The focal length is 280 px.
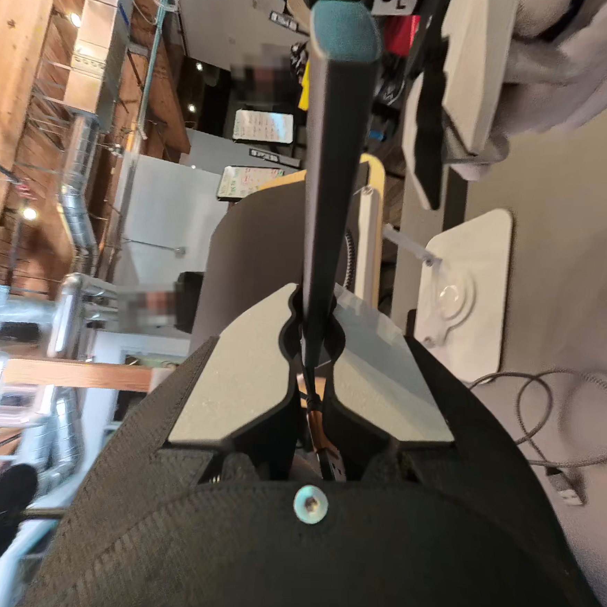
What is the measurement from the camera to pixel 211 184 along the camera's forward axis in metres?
4.621

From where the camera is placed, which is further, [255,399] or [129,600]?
[255,399]

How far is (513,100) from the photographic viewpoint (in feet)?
0.527

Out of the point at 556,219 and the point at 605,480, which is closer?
the point at 605,480

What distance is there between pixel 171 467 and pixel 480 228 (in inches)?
17.40

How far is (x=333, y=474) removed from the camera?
10.1cm

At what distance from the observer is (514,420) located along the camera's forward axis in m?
0.293

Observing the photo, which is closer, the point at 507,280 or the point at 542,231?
the point at 542,231

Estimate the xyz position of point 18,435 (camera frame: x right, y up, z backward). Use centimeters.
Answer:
(-287.6, -133.9, -289.5)

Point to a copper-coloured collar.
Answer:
(317, 424)

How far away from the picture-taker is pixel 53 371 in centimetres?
226.3

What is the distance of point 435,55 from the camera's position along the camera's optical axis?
170 millimetres

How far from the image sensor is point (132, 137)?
4290 millimetres

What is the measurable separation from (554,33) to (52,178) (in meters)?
4.889

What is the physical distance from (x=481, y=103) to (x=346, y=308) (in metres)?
0.092

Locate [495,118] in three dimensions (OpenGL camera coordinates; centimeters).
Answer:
(11.9, 11.4, -17.1)

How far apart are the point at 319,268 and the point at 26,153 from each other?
451.0 cm

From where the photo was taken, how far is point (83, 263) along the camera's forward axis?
3103 millimetres

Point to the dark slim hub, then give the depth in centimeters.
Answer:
[335,165], 5.1 centimeters
